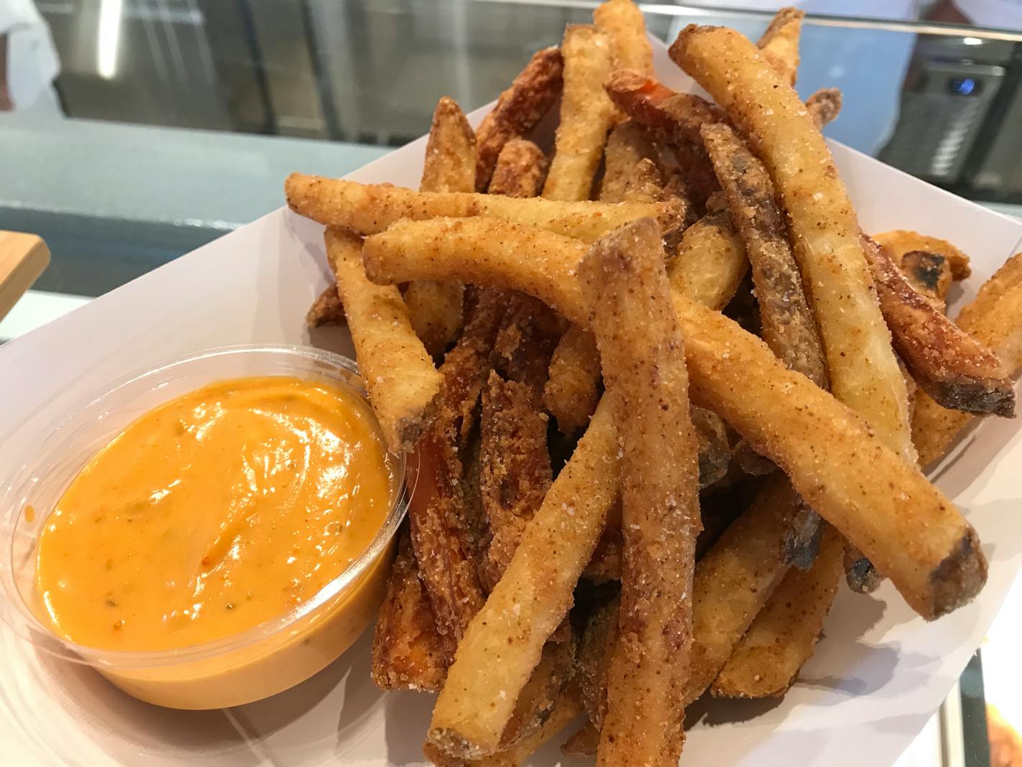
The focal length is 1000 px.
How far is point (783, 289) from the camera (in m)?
0.14
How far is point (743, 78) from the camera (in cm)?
15.2
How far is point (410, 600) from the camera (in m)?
0.16
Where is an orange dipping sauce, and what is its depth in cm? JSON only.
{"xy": [214, 514], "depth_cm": 15.9}
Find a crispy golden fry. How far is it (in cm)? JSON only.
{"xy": [741, 398], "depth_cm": 12.9}
